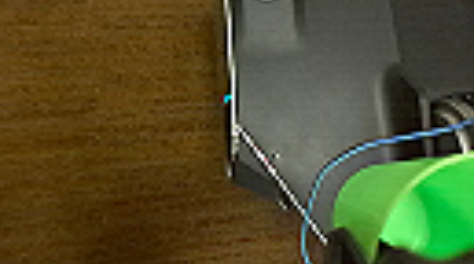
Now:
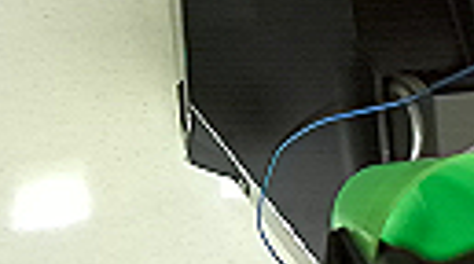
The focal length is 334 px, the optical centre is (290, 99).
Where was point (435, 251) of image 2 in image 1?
out of view
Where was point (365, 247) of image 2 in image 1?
on the gripper
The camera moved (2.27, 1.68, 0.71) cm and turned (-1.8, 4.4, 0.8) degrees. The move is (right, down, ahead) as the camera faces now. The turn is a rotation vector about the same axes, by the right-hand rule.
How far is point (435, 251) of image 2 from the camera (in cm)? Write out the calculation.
Same point in image 1: out of view, so can't triangulate
Estimated depth ≈ 17.5 cm
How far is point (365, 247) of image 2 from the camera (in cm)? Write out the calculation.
Same point in image 1: it moves with the camera, so can't triangulate
Estimated depth ≈ 12.9 cm
